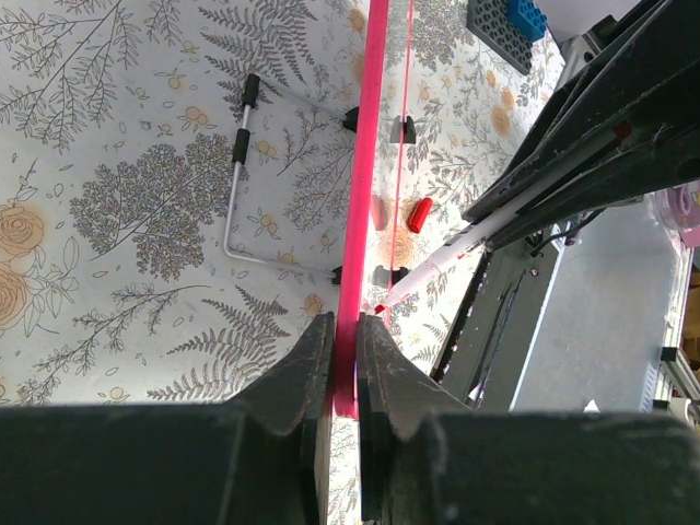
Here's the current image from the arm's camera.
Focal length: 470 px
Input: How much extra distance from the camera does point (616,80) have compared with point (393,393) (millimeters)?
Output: ~71 millimetres
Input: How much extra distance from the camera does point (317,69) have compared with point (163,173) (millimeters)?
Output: ~96 millimetres
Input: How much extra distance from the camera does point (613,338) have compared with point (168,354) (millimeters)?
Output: ~416 millimetres
